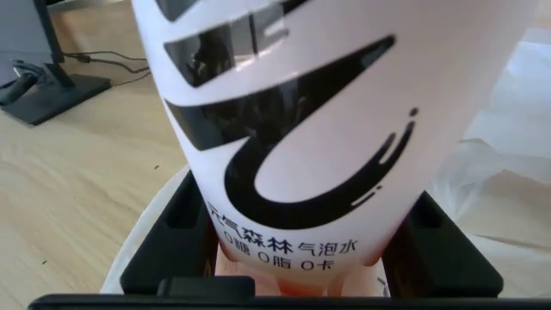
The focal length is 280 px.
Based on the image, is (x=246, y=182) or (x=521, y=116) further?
(x=521, y=116)

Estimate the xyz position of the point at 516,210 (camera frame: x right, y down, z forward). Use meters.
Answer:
(0.152, 0.035, 0.175)

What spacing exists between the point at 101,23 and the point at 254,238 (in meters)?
0.808

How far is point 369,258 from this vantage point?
3.23 inches

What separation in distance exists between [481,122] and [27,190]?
479 mm

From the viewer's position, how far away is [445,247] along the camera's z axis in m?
0.075

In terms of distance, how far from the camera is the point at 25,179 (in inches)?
14.43

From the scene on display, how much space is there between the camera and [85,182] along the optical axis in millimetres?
326

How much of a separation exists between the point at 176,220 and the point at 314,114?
58 millimetres

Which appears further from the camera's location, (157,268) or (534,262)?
(534,262)

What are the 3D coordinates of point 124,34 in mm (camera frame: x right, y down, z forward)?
(-359, -290, 664)

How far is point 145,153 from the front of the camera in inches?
13.27

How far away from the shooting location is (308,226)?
0.214ft

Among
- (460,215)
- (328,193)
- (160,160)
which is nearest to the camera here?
(328,193)

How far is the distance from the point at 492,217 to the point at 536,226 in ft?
0.068

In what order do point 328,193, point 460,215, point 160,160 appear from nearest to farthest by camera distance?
point 328,193
point 460,215
point 160,160

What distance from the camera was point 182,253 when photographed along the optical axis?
7.3 centimetres

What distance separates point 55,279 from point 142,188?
0.100m

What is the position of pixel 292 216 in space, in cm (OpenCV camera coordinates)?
(0.4, 1.4, 6.4)

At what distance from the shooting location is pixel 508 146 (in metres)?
0.185

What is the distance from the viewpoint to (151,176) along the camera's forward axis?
0.983ft
